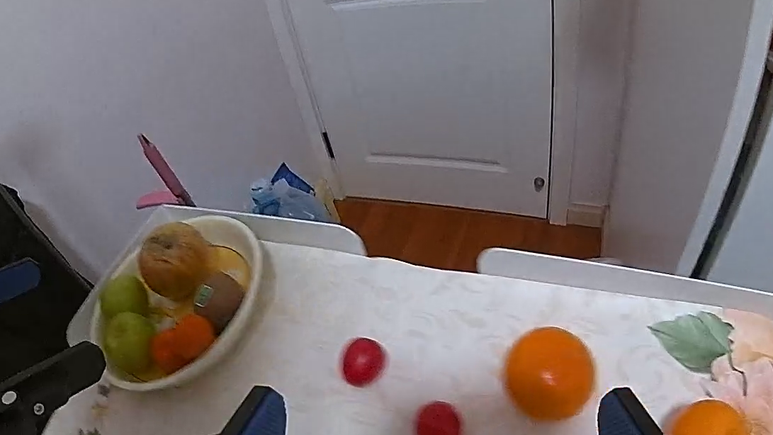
(1) To avoid crossing, the arm entering from the image's right edge should take which object, the red fruits or the large orange at [549, 373]?
Solution: the large orange
(2) To slide the small orange at [712, 433] to the horizontal centre of the photo, which way should it move, left or right?
Solution: left
(3) In image terms, which way, right or left, should the gripper shift to go from the small orange at [712, 433] over to the large orange at [549, 373]?
Solution: left
